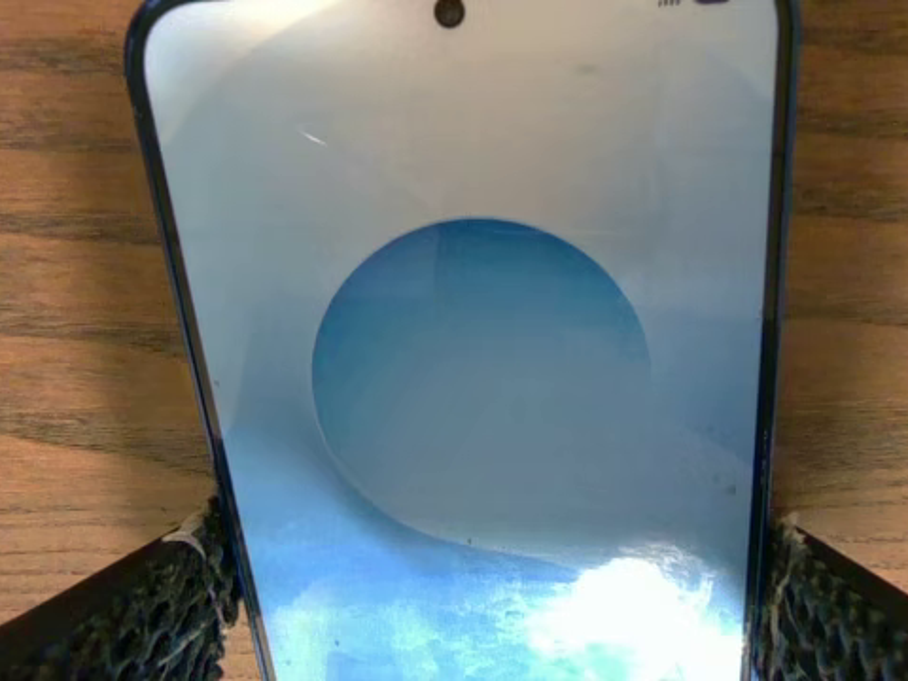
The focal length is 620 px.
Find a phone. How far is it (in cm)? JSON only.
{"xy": [470, 178], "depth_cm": 7.1}
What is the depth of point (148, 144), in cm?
7.2
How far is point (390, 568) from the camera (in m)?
0.087
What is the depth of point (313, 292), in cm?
7.5
